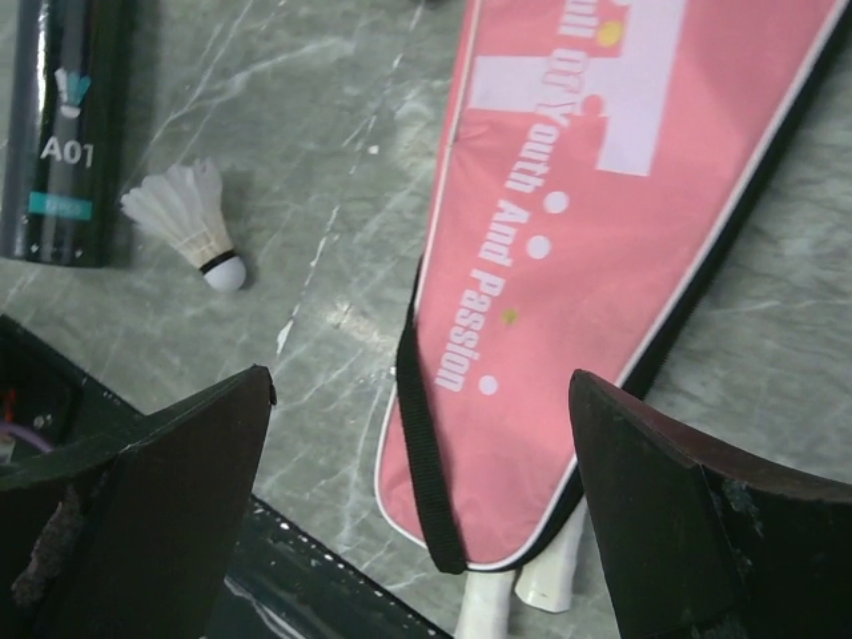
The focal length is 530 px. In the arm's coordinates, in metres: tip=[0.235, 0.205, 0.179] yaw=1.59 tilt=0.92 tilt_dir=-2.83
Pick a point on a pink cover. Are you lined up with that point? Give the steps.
Pink cover: at (610, 125)
Spot straight below the gripper: (516, 351)
Gap right in the picture: about 0.046 m
Gap up in the picture: about 0.113 m
Picture right, in the arm's axes = (cos(yaw), sin(yaw)) = (cos(1.59), sin(1.59)) = (-0.019, 1.000)
Picture up, in the arm's axes = (-sin(yaw), cos(yaw)) = (-1.000, -0.019)
Move = gap right * picture right + gap up * picture up = 0.046 * (-0.019, 1.000) + 0.113 * (-1.000, -0.019) = (-0.114, 0.044) m
New position = tip + move = (0.235, 0.205) + (-0.114, 0.044) = (0.121, 0.249) m
Distance to move = sqrt((-0.114)^2 + 0.044^2) = 0.122 m
Lined up (within 0.02 m)? 0.122 >= 0.02, so no
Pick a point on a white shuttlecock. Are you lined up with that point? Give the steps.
White shuttlecock: at (176, 205)
Spot straight below the gripper: (516, 351)
Gap right in the picture: about -0.214 m
Gap up in the picture: about 0.087 m
Picture right, in the arm's axes = (cos(yaw), sin(yaw)) = (cos(1.59), sin(1.59)) = (-0.019, 1.000)
Picture up, in the arm's axes = (-sin(yaw), cos(yaw)) = (-1.000, -0.019)
Move = gap right * picture right + gap up * picture up = -0.214 * (-0.019, 1.000) + 0.087 * (-1.000, -0.019) = (-0.083, -0.216) m
New position = tip + move = (0.235, 0.205) + (-0.083, -0.216) = (0.152, -0.011) m
Distance to move = sqrt((-0.083)^2 + (-0.216)^2) = 0.231 m
Lined up (within 0.02 m)? 0.231 >= 0.02, so no
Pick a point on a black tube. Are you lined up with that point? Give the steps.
Black tube: at (63, 153)
Spot straight below the gripper: (516, 351)
Gap right in the picture: about -0.312 m
Gap up in the picture: about 0.129 m
Picture right, in the arm's axes = (cos(yaw), sin(yaw)) = (cos(1.59), sin(1.59)) = (-0.019, 1.000)
Picture up, in the arm's axes = (-sin(yaw), cos(yaw)) = (-1.000, -0.019)
Move = gap right * picture right + gap up * picture up = -0.312 * (-0.019, 1.000) + 0.129 * (-1.000, -0.019) = (-0.123, -0.314) m
New position = tip + move = (0.235, 0.205) + (-0.123, -0.314) = (0.112, -0.109) m
Distance to move = sqrt((-0.123)^2 + (-0.314)^2) = 0.337 m
Lined up (within 0.02 m)? 0.337 >= 0.02, so no
